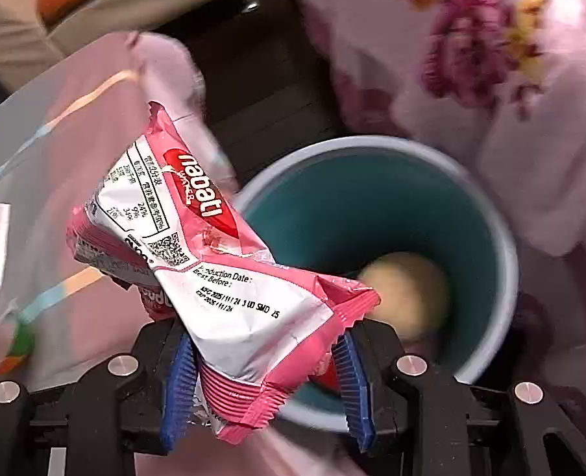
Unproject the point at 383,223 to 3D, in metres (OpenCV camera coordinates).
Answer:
(0.095, -0.014, 0.413)

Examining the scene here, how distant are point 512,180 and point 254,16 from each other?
1.189m

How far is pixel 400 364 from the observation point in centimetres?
8.3

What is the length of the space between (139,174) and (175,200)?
0.016 metres

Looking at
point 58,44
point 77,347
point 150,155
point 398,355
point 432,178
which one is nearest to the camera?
point 398,355

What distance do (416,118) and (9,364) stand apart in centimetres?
41.1

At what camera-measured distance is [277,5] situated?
3.901 feet

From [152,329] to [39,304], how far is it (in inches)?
9.86

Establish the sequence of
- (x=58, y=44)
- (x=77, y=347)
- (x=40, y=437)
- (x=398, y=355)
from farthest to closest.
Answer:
1. (x=58, y=44)
2. (x=77, y=347)
3. (x=398, y=355)
4. (x=40, y=437)

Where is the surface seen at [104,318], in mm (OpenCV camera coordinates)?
(-133, 61, 259)

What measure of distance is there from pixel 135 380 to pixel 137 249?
1.62 inches

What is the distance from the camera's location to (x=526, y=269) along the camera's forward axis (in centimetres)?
35.8

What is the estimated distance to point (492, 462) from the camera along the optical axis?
0.227ft

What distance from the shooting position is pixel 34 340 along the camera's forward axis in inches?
10.36

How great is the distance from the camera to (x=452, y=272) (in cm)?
38.6

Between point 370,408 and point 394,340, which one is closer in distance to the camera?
point 370,408

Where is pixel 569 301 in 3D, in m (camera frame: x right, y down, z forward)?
(0.252, 0.066, 0.298)

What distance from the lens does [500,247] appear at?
0.875 feet

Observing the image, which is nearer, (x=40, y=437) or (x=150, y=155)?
(x=40, y=437)

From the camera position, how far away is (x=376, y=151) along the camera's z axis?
0.330 metres

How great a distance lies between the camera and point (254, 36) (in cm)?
114.8

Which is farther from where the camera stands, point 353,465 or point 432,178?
point 353,465

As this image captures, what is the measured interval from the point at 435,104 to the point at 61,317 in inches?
14.19
